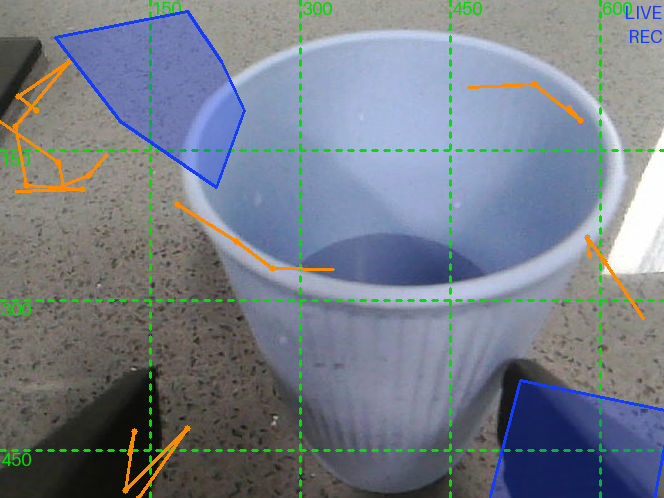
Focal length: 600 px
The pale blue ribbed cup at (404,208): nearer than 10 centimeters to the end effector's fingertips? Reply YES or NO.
YES.
